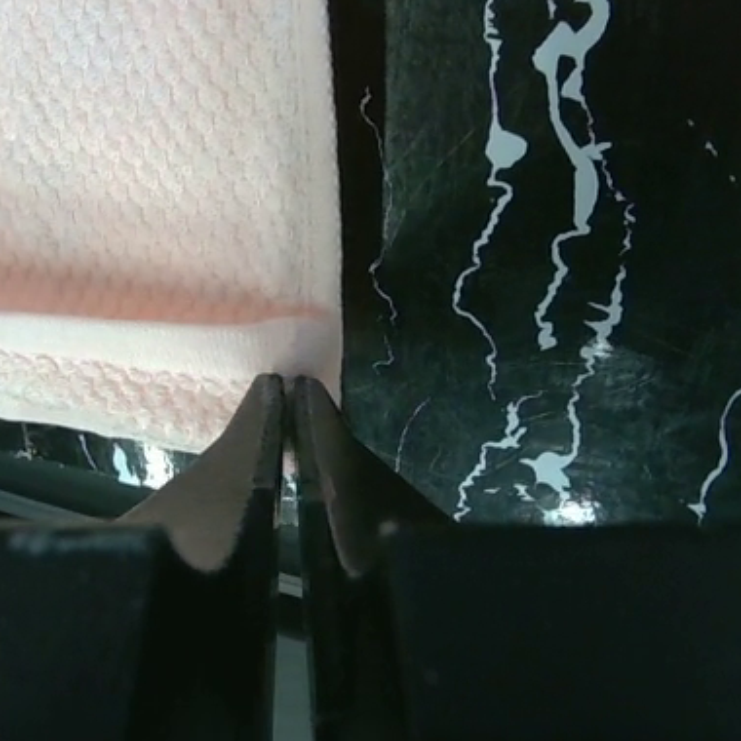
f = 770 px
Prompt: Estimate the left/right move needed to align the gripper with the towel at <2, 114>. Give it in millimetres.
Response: left by 63 mm

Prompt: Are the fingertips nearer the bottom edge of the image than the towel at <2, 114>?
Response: yes

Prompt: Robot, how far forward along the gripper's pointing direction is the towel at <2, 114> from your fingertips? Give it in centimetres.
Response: about 5.7 cm

